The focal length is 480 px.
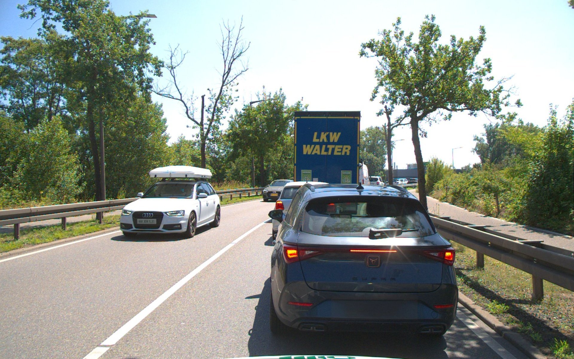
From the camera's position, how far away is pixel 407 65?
14.4 meters

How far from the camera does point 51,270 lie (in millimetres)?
7870

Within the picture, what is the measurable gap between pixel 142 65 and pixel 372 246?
15.6m

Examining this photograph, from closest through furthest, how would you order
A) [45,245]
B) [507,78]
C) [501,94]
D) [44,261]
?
[44,261] < [45,245] < [507,78] < [501,94]

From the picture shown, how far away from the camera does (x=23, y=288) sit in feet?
21.7

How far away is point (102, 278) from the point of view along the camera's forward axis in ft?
24.1

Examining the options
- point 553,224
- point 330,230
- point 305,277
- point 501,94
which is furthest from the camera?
point 501,94

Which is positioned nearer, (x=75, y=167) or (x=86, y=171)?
(x=75, y=167)

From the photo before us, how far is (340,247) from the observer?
390 centimetres

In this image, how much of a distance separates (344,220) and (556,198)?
1101cm

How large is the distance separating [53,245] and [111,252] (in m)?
1.76

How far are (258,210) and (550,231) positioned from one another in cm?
1340

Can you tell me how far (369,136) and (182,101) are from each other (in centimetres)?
1256

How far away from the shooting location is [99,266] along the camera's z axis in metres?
8.26

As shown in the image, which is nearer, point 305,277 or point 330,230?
point 305,277

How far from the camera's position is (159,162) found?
31035 mm

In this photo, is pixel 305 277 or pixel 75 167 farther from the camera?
pixel 75 167

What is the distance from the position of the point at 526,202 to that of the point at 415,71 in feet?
17.1

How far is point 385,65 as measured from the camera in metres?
14.1

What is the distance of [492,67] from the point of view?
53.9 ft

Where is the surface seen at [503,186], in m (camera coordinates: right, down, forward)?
(9.43, 0.42, 21.49)

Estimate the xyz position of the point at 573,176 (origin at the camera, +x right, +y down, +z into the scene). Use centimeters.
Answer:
(738, 0, 1264)

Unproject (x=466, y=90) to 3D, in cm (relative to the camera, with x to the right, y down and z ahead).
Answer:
(511, -238, 1409)
